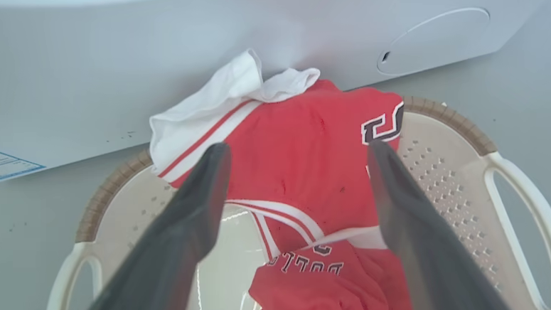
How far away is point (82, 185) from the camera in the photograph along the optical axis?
432mm

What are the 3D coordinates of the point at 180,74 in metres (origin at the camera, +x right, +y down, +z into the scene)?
(-0.078, -0.066, 0.290)

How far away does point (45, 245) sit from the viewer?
16.48 inches

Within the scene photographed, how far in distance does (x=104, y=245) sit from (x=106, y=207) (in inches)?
1.08

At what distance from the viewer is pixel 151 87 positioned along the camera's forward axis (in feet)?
0.98

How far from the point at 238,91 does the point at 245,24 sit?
54 mm

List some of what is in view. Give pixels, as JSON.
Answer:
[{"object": "basket", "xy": [529, 205]}]

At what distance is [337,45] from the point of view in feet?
0.98

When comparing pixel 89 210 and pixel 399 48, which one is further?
pixel 399 48

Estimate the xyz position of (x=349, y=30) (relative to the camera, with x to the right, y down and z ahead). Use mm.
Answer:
(61, -104, 282)

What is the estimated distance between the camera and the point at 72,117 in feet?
1.04

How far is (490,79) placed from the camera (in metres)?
0.42

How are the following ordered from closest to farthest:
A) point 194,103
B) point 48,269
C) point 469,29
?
point 194,103 → point 469,29 → point 48,269

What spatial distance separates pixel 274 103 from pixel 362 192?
108 mm

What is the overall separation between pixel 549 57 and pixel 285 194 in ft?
1.35

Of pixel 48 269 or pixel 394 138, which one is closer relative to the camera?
pixel 394 138

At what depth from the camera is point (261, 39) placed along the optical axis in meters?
0.27

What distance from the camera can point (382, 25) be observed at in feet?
0.94
